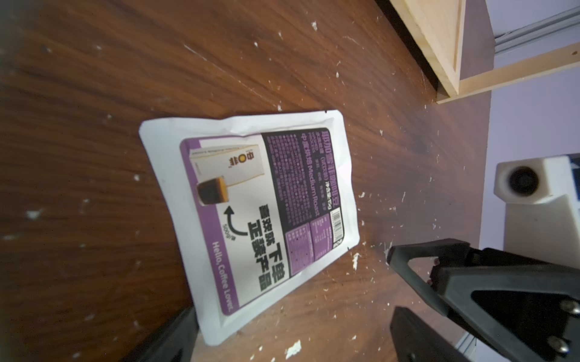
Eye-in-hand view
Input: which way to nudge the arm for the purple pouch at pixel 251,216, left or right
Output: Left, that's it.
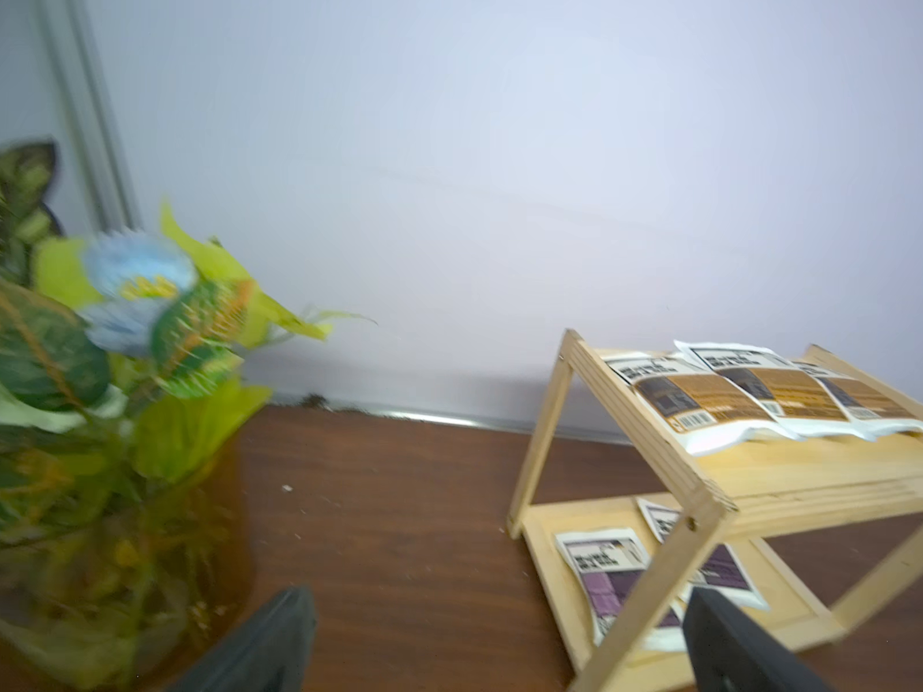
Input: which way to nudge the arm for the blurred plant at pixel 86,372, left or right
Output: Left, that's it.
